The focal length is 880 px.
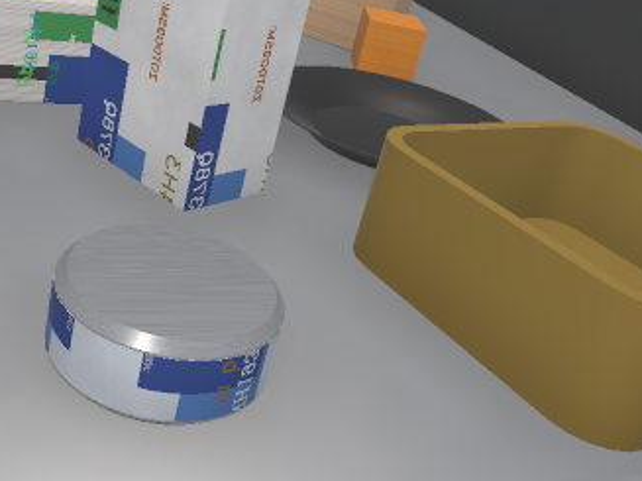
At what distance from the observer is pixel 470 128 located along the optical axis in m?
0.47

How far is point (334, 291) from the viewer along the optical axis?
409 mm

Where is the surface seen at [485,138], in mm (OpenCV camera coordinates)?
(87, -55, 477)

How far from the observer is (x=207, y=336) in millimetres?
289

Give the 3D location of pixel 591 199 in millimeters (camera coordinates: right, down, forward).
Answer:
(156, -25, 533)

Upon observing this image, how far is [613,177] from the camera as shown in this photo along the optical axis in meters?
0.52

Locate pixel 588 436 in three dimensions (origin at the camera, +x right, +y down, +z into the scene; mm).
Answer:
(101, 74, 357)

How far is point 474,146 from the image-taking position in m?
0.47

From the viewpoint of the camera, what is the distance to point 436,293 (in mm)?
403

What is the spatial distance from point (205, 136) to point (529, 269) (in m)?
0.16

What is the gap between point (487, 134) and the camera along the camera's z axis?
0.48 metres

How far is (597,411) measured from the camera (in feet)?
1.16

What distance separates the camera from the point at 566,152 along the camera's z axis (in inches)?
20.72
